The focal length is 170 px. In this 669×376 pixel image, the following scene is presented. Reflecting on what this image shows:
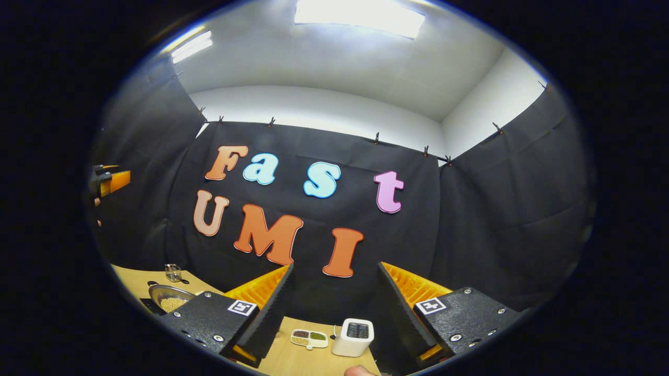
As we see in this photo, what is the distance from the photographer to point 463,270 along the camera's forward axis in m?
0.591

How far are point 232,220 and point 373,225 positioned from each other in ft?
2.424

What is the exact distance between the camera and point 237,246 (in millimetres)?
782

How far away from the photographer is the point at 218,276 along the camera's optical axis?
74.7 cm

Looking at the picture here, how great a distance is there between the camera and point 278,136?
0.971 m

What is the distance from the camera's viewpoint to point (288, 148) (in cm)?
94.2

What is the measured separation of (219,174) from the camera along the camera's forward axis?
903 millimetres

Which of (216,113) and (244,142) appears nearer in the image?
(244,142)

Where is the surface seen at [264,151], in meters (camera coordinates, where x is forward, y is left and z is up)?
(0.937, 0.400, 0.359)

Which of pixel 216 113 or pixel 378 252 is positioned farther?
pixel 216 113

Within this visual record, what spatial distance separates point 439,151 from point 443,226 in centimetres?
132.2

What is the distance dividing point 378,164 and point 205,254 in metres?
1.165

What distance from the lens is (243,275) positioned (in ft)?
2.456

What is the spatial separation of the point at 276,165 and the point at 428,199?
872 millimetres

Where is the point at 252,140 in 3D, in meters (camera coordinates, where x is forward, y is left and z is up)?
(0.965, 0.506, 0.471)

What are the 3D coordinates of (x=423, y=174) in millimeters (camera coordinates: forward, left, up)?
(888, -539, 199)

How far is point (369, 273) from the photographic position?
74.2cm

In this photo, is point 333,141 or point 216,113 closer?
point 333,141

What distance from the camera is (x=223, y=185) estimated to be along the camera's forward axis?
883 millimetres

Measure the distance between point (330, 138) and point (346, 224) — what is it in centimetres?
57.7

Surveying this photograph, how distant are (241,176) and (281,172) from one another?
25.7cm
